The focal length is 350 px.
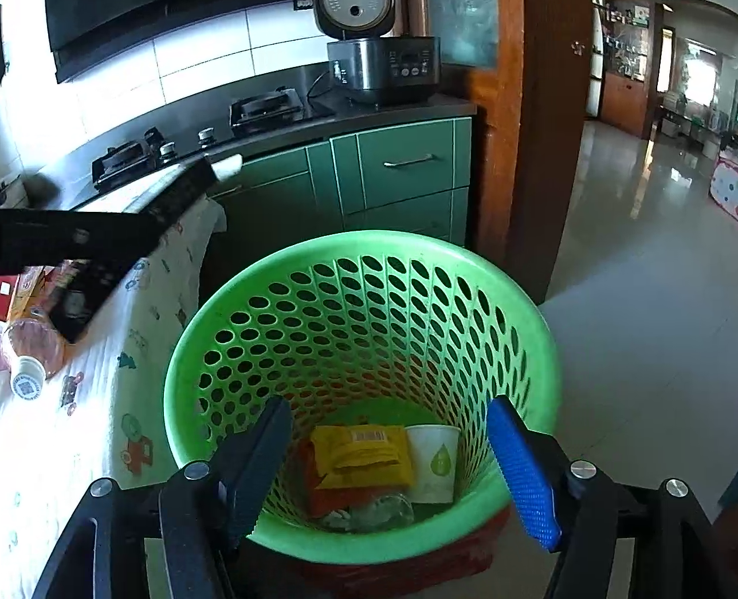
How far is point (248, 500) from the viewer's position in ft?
0.232

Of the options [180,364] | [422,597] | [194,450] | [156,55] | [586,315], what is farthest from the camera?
[586,315]

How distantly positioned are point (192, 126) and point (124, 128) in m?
0.265

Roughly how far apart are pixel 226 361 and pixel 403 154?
72.3 centimetres

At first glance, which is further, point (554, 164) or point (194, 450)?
point (554, 164)

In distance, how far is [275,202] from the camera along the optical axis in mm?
797

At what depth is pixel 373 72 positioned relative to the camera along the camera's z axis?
0.737 meters

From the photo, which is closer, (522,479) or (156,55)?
(522,479)

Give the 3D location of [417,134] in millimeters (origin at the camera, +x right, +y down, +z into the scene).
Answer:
(119, -414, 813)

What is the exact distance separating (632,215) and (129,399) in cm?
256.3

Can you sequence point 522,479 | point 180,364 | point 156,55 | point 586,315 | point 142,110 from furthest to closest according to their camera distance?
point 586,315 → point 142,110 → point 156,55 → point 180,364 → point 522,479

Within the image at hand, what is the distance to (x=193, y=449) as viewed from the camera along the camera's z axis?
0.593 ft

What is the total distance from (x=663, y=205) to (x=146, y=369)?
9.923 feet

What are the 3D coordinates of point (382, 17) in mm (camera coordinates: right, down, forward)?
(29, -894, 852)

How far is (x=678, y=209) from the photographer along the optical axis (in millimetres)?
1875

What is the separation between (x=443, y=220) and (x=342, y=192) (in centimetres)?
33.2

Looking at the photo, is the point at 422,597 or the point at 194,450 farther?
the point at 422,597

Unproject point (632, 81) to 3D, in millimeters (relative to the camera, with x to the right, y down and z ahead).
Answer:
(3315, -2871, 2910)

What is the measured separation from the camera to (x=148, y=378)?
0.239 meters

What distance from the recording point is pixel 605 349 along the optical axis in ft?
3.591

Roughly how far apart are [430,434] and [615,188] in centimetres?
270.6

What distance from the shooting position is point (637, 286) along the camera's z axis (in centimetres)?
131.9

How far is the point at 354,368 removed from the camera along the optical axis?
0.409m
